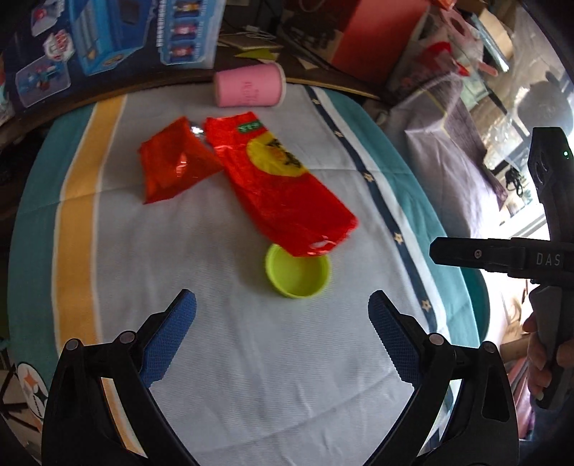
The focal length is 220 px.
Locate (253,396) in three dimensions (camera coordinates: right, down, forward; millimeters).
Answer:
(-20, 123, 131)

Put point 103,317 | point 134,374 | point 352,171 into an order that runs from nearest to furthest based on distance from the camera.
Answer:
point 134,374 < point 103,317 < point 352,171

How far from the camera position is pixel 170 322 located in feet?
0.265

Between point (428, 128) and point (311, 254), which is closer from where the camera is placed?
point (311, 254)

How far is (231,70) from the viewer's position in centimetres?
22.8

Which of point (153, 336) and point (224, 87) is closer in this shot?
point (153, 336)

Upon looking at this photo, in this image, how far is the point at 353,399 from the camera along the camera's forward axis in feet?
0.478

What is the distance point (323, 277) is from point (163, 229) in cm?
14.4

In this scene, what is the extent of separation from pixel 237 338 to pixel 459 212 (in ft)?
1.732

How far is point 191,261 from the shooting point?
16.7 centimetres

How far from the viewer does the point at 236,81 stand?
0.227 meters

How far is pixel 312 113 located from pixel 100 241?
1.100ft

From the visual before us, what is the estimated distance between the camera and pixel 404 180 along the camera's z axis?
0.304 m

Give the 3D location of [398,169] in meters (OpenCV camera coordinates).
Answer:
(0.191, -0.104, 0.312)

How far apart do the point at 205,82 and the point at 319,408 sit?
1.443ft

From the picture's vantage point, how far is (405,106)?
40.7 cm

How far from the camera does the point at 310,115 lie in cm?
30.9

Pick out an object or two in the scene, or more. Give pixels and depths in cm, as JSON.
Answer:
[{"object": "smaller red wrapper", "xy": [172, 161], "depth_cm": 16.3}, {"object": "yellow-green lid", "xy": [298, 271], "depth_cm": 18.8}, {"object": "pink paper cup", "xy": [249, 88], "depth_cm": 23.8}, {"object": "long red snack wrapper", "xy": [283, 186], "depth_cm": 21.6}]
